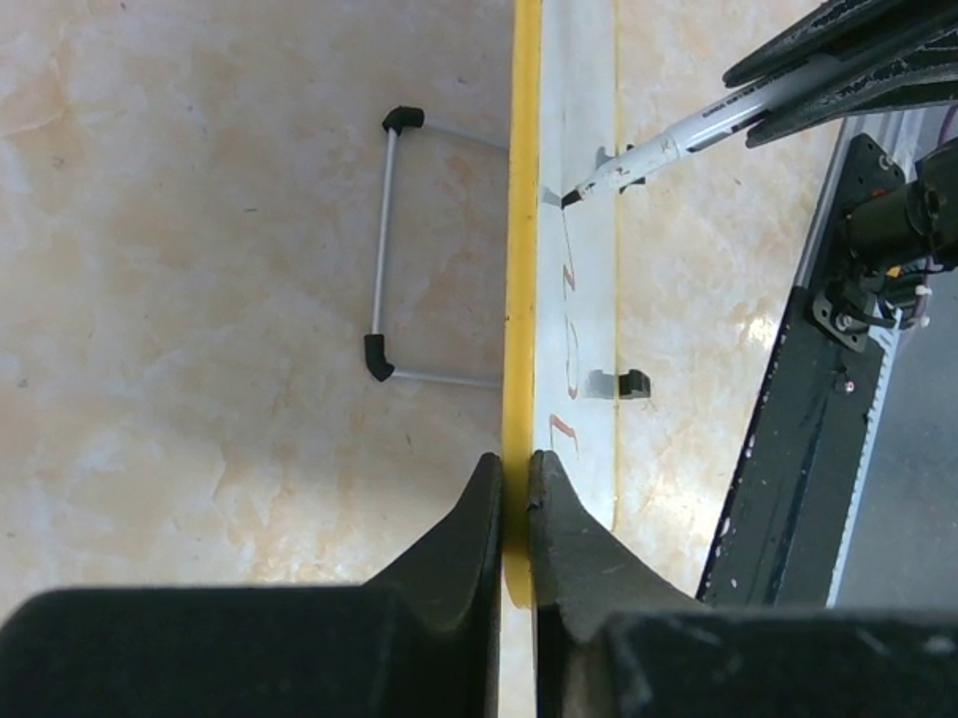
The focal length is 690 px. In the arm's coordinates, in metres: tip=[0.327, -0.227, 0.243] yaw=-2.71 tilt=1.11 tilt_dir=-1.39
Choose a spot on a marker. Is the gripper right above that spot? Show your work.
Marker: at (725, 118)
Spot straight below the gripper: (317, 490)
Offset right in the picture ≈ 0.059 m
Offset up in the picture ≈ 0.096 m
Picture right, in the arm's axes = (cos(yaw), sin(yaw)) = (cos(-2.71), sin(-2.71)) = (-0.908, -0.418)
Picture up, in the arm's axes = (-sin(yaw), cos(yaw)) = (0.418, -0.908)
Move = offset right × picture right + offset up × picture up = 0.059 × (-0.908, -0.418) + 0.096 × (0.418, -0.908) = (-0.013, -0.112) m
Goal = tip + move = (0.327, -0.227) + (-0.013, -0.112) = (0.314, -0.339) m
Distance to move = √((-0.013)² + (-0.112)²) = 0.113 m
Lined up (within 0.02 m)? 0.113 ≥ 0.02, so no
